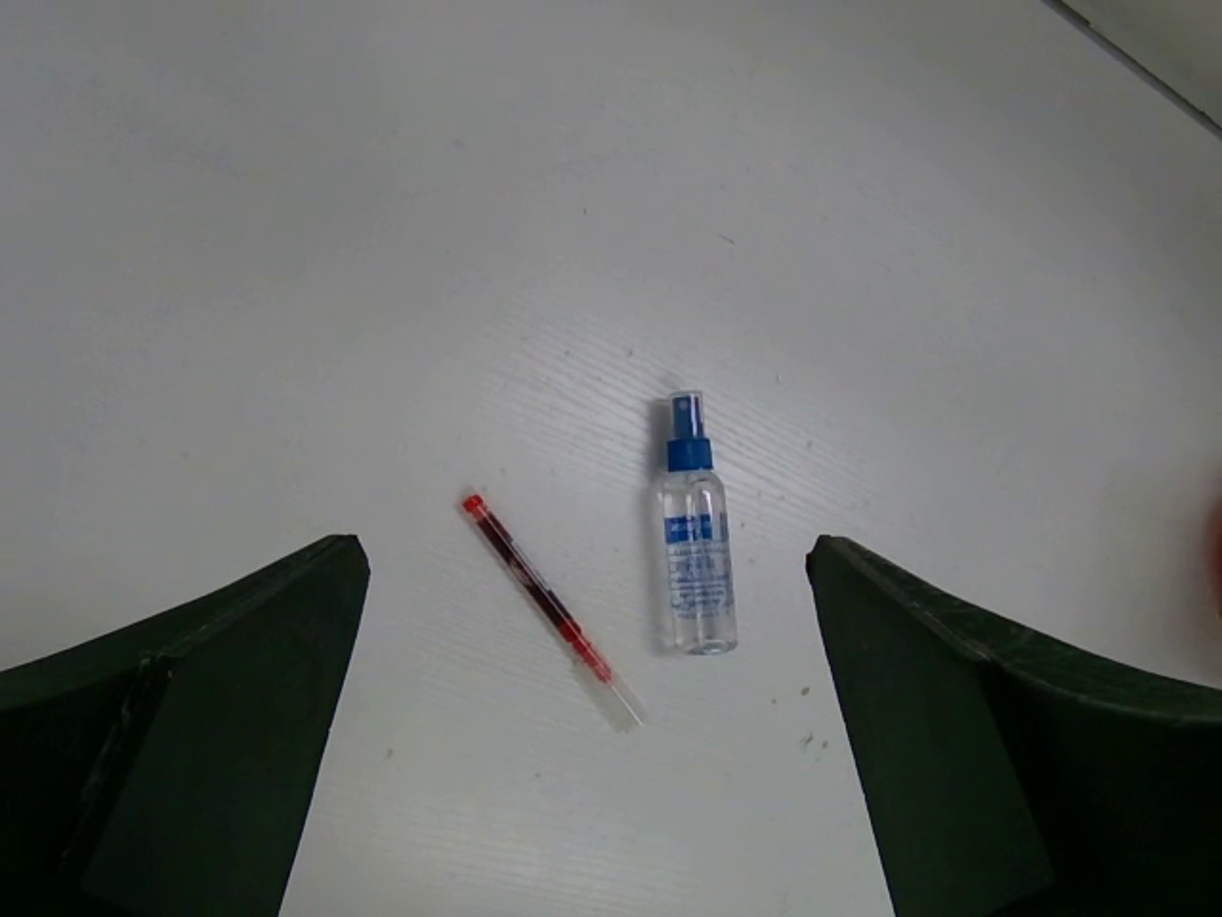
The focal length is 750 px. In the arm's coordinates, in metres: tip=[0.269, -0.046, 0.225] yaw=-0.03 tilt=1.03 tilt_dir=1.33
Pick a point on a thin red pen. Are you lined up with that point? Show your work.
Thin red pen: pixel (543, 608)
Where the gripper would land, going straight down: (454, 551)
Error right in the picture ≈ 0.042 m
Error up in the picture ≈ -0.028 m
Picture right, in the arm's axes = (cos(yaw), sin(yaw)) = (cos(-0.03), sin(-0.03)) = (1.000, -0.030)
Picture up, in the arm's axes = (-sin(yaw), cos(yaw)) = (0.030, 1.000)
Move = error right × picture right + error up × picture up = 0.042 × (1.000, -0.030) + (-0.028) × (0.030, 1.000) = (0.041, -0.029) m
Target = tip + move = (0.269, -0.046) + (0.041, -0.029) = (0.310, -0.075) m
Length of the move = √(0.041² + (-0.029)²) = 0.050 m
Lined up (within 0.02 m)? 0.050 ≥ 0.02, so no
